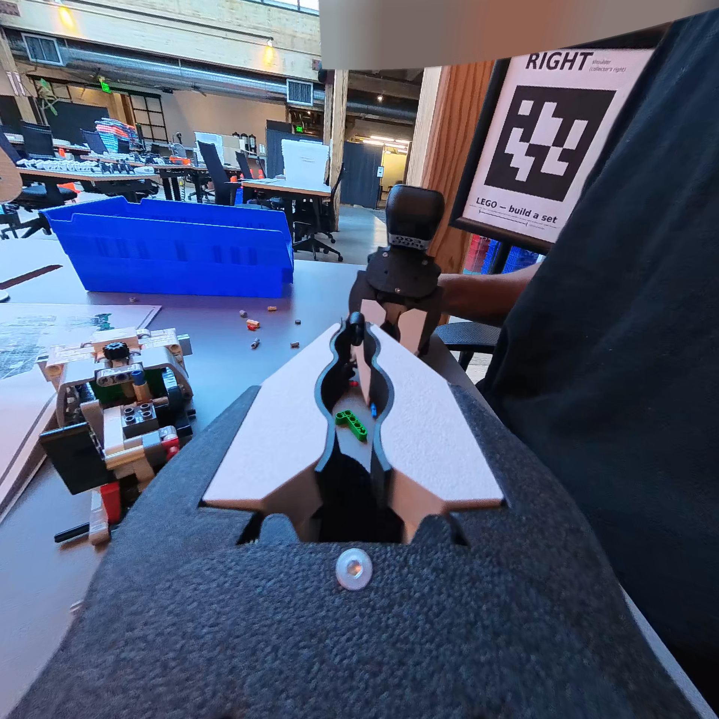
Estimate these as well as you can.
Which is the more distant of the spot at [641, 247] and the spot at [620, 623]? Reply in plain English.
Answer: Comparing the spot at [620, 623] and the spot at [641, 247], the more distant object is the spot at [641, 247].
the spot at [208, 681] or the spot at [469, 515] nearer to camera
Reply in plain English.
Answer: In the depth comparison of the spot at [208, 681] and the spot at [469, 515], the closer one is the spot at [208, 681].
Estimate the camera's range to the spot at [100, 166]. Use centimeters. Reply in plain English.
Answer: The camera is separated from the spot at [100, 166] by 270.2 centimeters.
